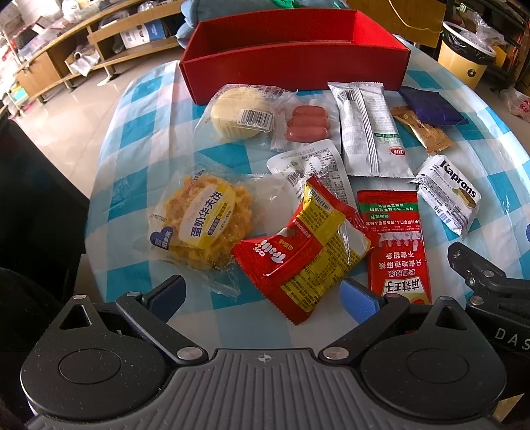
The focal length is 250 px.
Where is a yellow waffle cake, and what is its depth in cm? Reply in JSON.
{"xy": [202, 218], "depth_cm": 18.4}
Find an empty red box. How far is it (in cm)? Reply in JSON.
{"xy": [295, 63], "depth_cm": 24.3}
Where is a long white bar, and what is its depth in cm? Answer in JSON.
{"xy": [368, 129], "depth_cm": 22.0}
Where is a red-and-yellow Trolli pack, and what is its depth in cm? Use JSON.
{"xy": [305, 251], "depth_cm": 16.5}
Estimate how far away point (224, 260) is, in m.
0.182
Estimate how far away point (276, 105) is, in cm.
22.5
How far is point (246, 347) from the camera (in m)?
0.174
